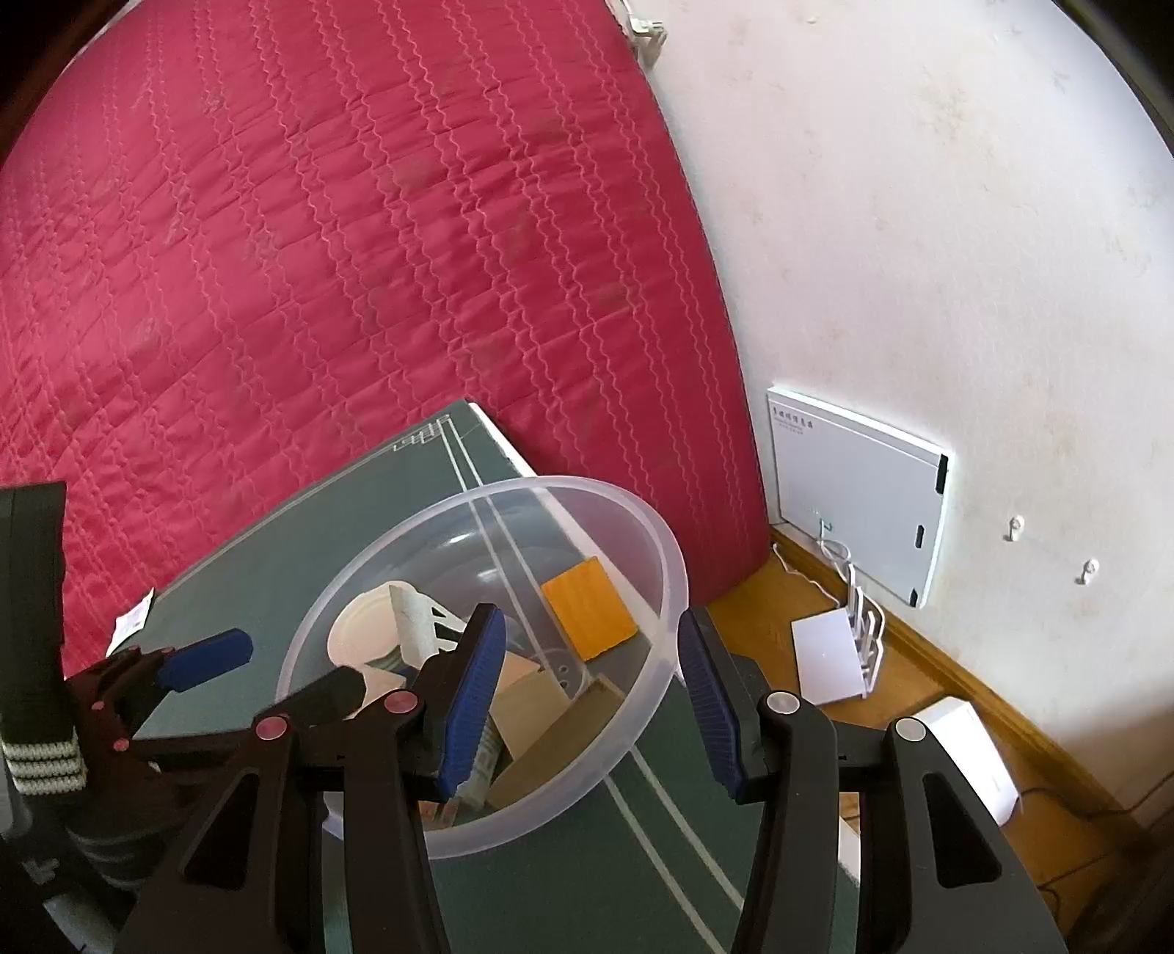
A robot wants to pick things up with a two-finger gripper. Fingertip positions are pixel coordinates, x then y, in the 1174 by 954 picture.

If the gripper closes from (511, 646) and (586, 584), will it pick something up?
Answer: No

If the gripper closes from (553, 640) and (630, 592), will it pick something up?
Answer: Yes

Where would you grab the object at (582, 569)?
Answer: [[550, 638], [632, 592]]

